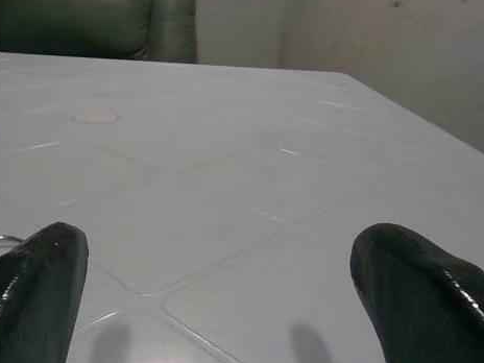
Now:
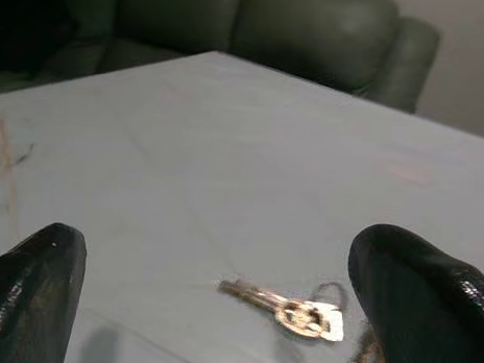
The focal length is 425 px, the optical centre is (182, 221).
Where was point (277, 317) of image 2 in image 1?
out of view
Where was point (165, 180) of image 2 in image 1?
out of view
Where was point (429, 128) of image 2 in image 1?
[156, 69]
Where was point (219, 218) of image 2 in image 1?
out of view
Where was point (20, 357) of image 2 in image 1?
on the gripper
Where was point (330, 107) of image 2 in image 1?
[49, 74]
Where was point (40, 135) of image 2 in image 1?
out of view
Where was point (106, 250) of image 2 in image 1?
out of view
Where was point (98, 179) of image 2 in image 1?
out of view
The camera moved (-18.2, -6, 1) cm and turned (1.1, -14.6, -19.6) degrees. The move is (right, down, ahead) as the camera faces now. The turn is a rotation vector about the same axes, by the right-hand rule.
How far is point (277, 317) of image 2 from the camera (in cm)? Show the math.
Match in image 1: out of view, so can't triangulate
Depth ~ 20.8 cm
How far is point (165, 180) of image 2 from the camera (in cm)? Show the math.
Match in image 1: out of view, so can't triangulate
Depth ~ 30.9 cm
